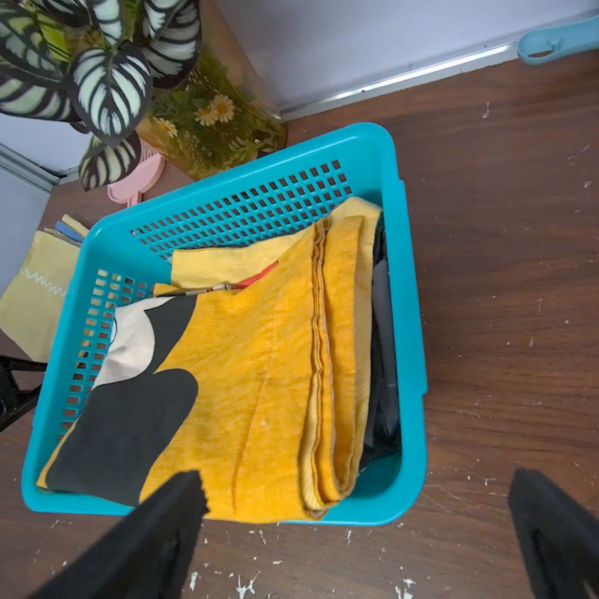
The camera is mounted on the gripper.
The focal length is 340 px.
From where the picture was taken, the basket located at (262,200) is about 0.323m away.
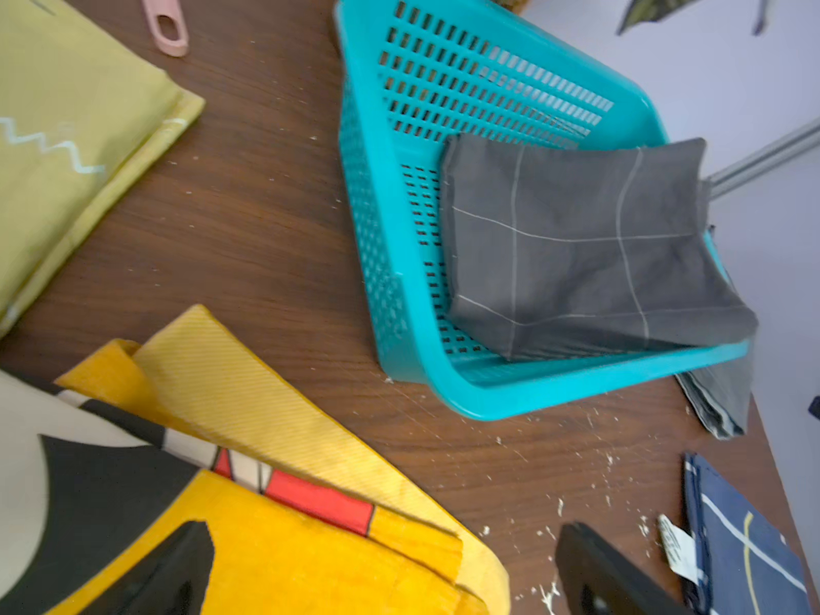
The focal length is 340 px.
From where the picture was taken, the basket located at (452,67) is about 0.265m away.
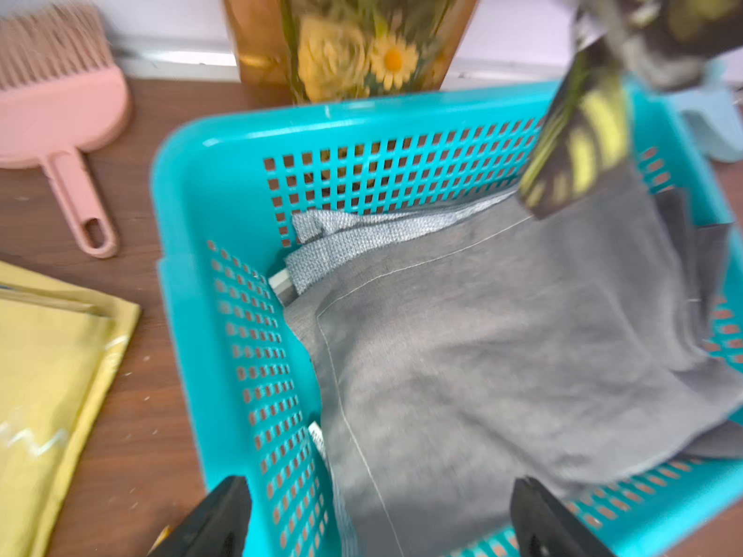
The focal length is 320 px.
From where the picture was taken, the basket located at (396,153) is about 0.200m away.
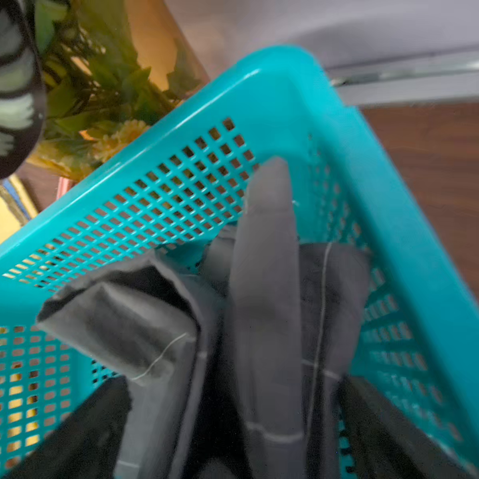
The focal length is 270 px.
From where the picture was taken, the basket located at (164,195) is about 0.190m away.
